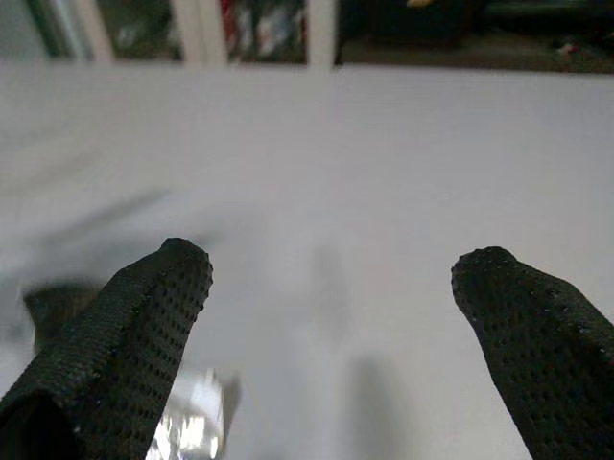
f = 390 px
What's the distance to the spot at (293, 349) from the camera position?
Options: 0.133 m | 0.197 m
0.197 m
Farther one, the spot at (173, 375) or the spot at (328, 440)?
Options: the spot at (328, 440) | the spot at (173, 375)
the spot at (328, 440)
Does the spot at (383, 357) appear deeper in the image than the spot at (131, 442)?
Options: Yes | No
Yes
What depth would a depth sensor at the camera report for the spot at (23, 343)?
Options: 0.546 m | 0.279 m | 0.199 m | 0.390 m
0.199 m
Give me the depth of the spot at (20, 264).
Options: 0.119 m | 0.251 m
0.251 m
